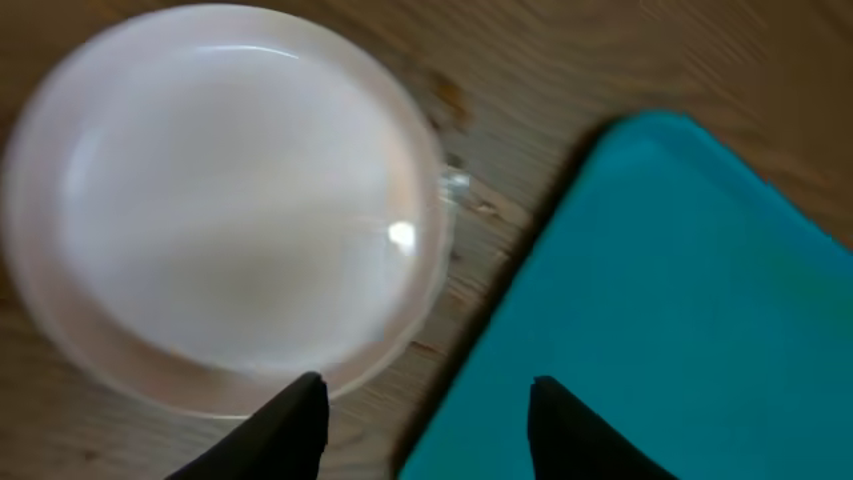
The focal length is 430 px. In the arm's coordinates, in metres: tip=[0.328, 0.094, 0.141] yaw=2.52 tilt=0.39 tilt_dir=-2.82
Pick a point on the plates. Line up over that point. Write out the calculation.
Plates: pixel (227, 200)
Spot straight below the gripper: (364, 264)
Error right in the picture ≈ -0.069 m
Error up in the picture ≈ 0.035 m
Picture right, in the arm's axes = (cos(yaw), sin(yaw)) = (cos(2.52), sin(2.52)) = (-0.813, 0.582)
Picture up, in the arm's axes = (-sin(yaw), cos(yaw)) = (-0.582, -0.813)
Move = error right × picture right + error up × picture up = -0.069 × (-0.813, 0.582) + 0.035 × (-0.582, -0.813) = (0.036, -0.069) m
Goal = tip + move = (0.328, 0.094) + (0.036, -0.069) = (0.364, 0.025) m
Distance to move = √(0.036² + (-0.069)²) = 0.078 m
Lined up before moving (within 0.02 m)? 0.078 ≥ 0.02, so no
